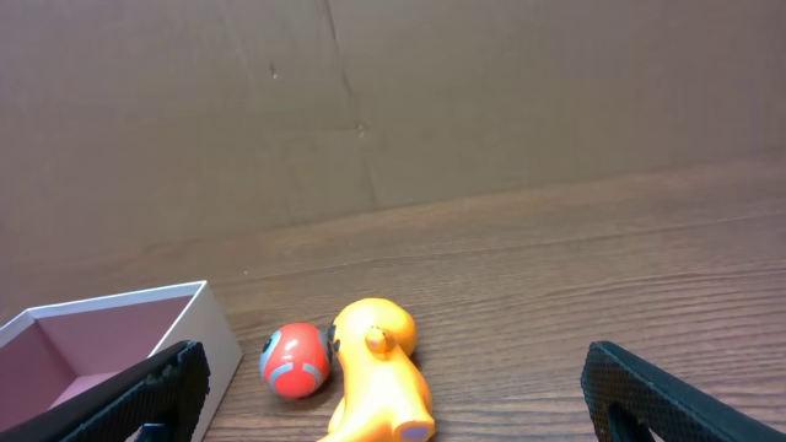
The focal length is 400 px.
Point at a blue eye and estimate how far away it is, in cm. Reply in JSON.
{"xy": [274, 338], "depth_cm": 32.2}
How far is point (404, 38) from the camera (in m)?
0.534
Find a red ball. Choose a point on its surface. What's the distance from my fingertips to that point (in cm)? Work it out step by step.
Where the fingertips would meet: at (388, 365), depth: about 9.5 cm
Red ball: at (296, 356), depth: about 30.9 cm
Ahead = object depth - fingertip depth = 30.9 - 9.5 = 21.4 cm
Right of the fingertips: about -7.2 cm
Down from the fingertips: about 7.2 cm
Total distance = sqrt(ahead^2 + right^2 + down^2) = sqrt(21.4^2 + (-7.2)^2 + 7.2^2) = 23.7 cm
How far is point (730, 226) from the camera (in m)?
0.416
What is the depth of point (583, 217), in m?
0.494
